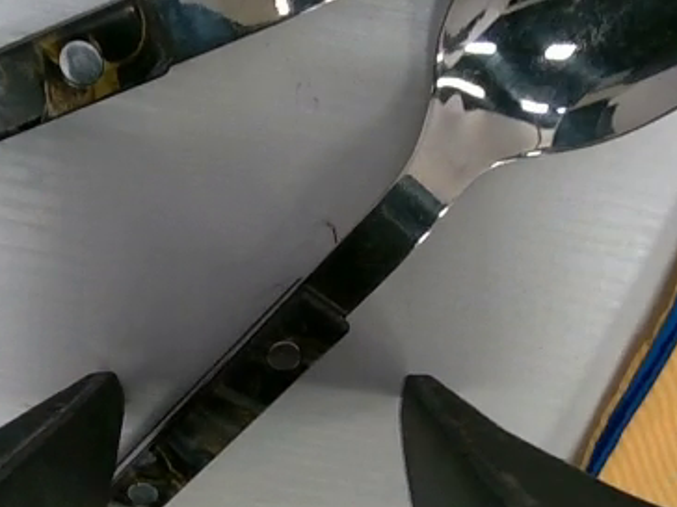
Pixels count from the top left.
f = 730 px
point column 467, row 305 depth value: 14.3 centimetres
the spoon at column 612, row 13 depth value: 10.8 centimetres
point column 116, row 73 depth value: 11.0 centimetres
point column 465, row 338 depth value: 14.7 centimetres
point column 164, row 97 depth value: 12.0 centimetres
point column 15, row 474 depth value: 9.0 centimetres
